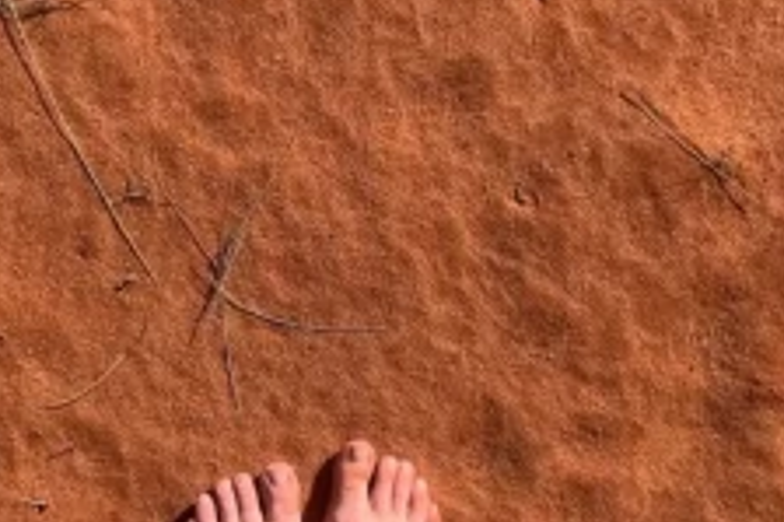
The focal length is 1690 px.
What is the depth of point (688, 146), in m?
2.490
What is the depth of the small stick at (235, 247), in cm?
244.3
